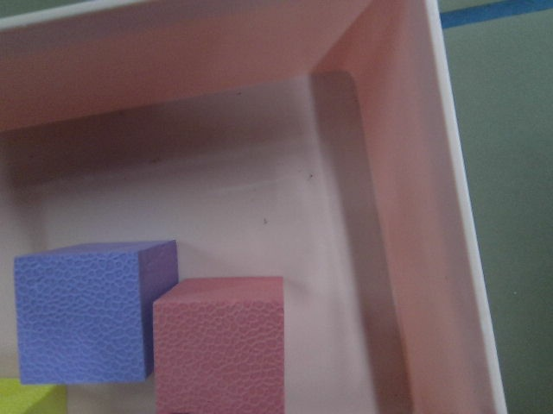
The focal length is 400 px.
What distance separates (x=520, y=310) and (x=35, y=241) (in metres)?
0.305

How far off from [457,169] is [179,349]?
0.467ft

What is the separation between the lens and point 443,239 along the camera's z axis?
16.4 centimetres

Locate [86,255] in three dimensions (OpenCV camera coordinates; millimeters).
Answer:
(-89, 23, 187)

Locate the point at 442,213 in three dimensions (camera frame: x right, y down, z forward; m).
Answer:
(0.066, 0.003, 0.161)

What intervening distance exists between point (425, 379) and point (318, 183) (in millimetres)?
125

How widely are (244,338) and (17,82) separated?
163mm

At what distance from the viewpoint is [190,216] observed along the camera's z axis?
0.249 m

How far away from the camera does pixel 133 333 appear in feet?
0.609

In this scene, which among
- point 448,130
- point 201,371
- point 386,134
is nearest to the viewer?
point 448,130

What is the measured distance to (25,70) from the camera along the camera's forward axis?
0.595ft

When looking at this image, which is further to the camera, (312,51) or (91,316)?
(312,51)

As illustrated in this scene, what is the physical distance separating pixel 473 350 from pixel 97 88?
218 millimetres

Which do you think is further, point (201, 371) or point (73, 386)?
point (73, 386)

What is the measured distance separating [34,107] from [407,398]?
0.279 metres

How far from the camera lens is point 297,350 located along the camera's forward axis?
0.247 meters

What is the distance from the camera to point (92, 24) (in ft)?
0.513

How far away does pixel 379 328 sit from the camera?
246 mm

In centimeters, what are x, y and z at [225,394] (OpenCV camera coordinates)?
(-2.4, 8.7, 18.4)

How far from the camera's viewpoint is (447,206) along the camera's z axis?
0.513 feet

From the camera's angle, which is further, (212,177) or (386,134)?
(212,177)

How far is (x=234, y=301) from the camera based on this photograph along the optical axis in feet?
0.607

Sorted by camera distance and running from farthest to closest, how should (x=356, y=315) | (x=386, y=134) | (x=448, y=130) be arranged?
1. (x=356, y=315)
2. (x=386, y=134)
3. (x=448, y=130)
